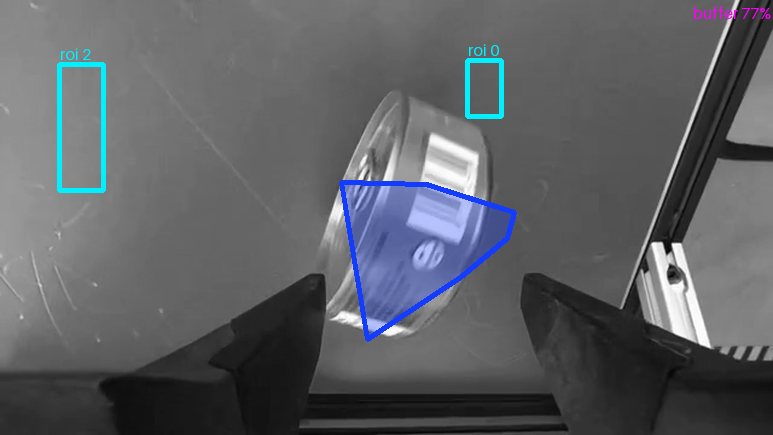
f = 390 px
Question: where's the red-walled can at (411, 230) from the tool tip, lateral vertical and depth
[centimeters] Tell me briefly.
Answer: The fingertips need to go 0.4 cm left, 1.7 cm up and 0.1 cm forward.

